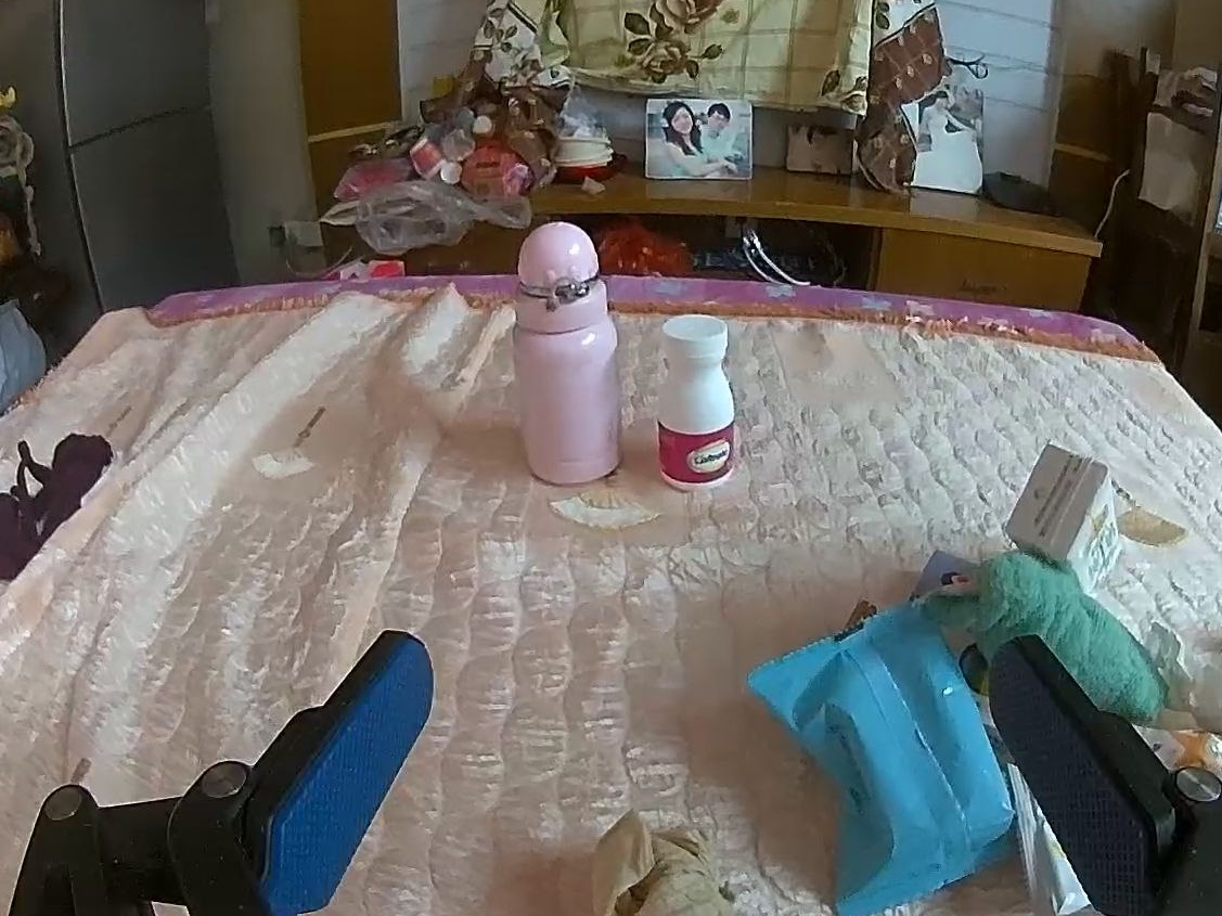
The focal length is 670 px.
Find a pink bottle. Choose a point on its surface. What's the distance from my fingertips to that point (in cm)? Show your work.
Where the fingertips would meet: pixel (710, 635), depth: about 13.1 cm
Pink bottle: pixel (564, 371), depth: about 38.4 cm
Forward = object depth - fingertip depth = 38.4 - 13.1 = 25.3 cm
Right of the fingertips: about -8.6 cm
Down from the fingertips: about -8.8 cm
Total distance = sqrt(forward^2 + right^2 + down^2) = sqrt(25.3^2 + (-8.6)^2 + (-8.8)^2) = 28.1 cm
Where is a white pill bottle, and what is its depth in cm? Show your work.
Location: (696, 409)
Edges: (692, 314), (699, 485)
Span in pixels = sqrt((699 - 692)^2 + (485 - 314)^2) = 171 px
Real span: about 10.6 cm
Distance = focal length * real span / span in pixels = 670 * 10.6 / 171 = 41.5 cm
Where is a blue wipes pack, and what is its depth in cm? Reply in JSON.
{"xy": [884, 772], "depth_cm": 22.6}
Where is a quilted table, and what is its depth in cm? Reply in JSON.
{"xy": [287, 533], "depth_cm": 37.6}
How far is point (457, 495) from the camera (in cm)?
41.6
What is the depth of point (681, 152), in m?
1.42
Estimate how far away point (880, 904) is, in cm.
20.9
